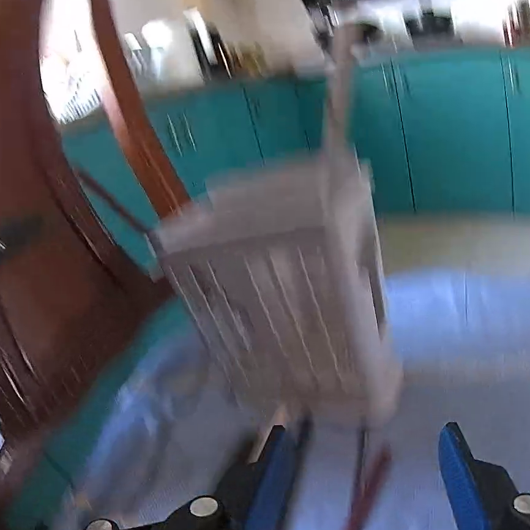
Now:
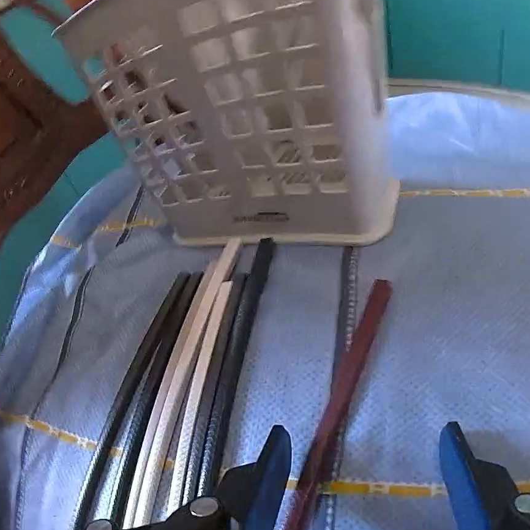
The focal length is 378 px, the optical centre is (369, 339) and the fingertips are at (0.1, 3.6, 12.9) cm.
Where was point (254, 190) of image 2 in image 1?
[294, 371]
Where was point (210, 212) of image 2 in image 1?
[263, 382]
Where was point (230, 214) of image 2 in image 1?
[277, 385]
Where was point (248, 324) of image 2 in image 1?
[292, 474]
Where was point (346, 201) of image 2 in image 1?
[360, 387]
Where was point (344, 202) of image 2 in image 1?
[359, 387]
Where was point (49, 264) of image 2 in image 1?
[131, 404]
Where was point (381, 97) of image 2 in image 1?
[383, 308]
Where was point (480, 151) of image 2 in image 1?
[464, 336]
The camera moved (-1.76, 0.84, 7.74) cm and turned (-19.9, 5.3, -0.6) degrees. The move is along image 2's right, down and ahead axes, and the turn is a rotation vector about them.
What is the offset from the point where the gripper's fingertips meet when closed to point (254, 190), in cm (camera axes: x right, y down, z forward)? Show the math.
In image 1: (294, 371)
Lens distortion: too large to triangulate
Estimated depth ≈ 16.5 cm
Right of the camera ≈ -5.5 cm
Down from the camera ≈ -7.1 cm
Offset = (right, down, depth) − fingertips = (-5.5, -7.1, 16.5) − (0.1, 3.6, 12.9) = (-5.6, -10.7, 3.6) cm
Would closing now pinch that exact spot? no
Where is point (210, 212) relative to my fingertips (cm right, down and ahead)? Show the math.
In image 1: (263, 382)
Lens distortion: too large to triangulate
Estimated depth ≈ 18.0 cm
Right of the camera ≈ -8.4 cm
Down from the camera ≈ -6.8 cm
Offset = (right, down, depth) − fingertips = (-8.4, -6.8, 18.0) − (0.1, 3.6, 12.9) = (-8.5, -10.4, 5.1) cm
Would closing now pinch that exact spot? no
